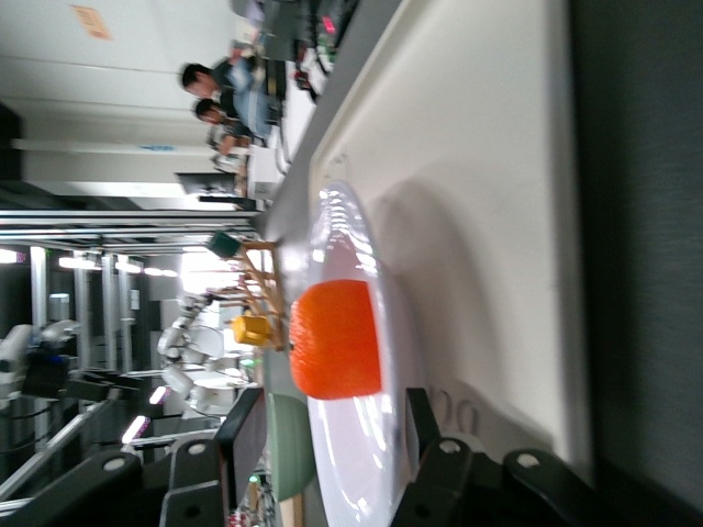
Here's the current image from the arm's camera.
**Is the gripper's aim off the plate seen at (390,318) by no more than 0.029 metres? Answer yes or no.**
no

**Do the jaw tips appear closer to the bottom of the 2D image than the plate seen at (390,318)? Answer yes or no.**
yes

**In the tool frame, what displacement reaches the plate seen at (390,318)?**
right: 0.025 metres, up: 0.038 metres, forward: 0.006 metres

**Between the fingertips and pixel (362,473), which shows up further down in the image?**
pixel (362,473)

